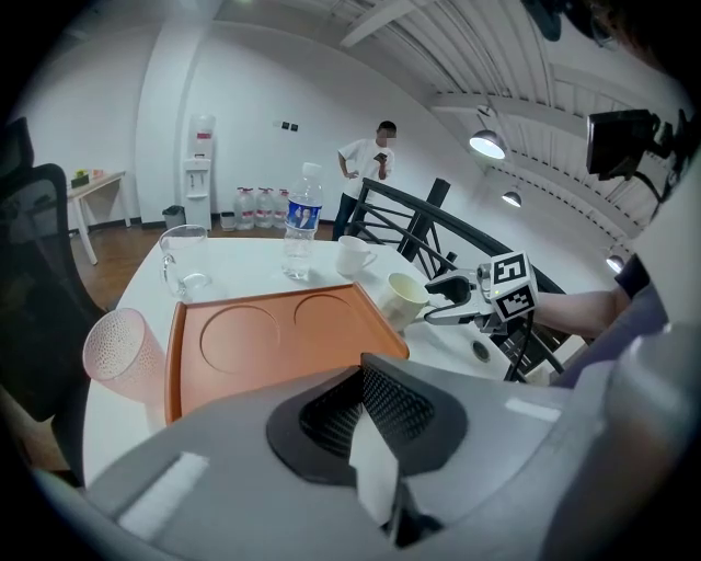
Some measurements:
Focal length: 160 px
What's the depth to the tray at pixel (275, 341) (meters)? The tray at pixel (275, 341) appears at a camera distance of 0.155 meters.
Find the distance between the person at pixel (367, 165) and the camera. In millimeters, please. In camera coordinates, the person at pixel (367, 165) has a depth of 1516 millimeters.
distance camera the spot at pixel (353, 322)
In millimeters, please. The range from the camera to the spot at pixel (353, 322) is 211 millimeters.
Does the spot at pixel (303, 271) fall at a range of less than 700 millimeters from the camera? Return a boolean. true
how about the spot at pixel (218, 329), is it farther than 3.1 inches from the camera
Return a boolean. true
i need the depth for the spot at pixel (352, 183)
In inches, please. Measured from the camera, the spot at pixel (352, 183) is 64.4 inches away.
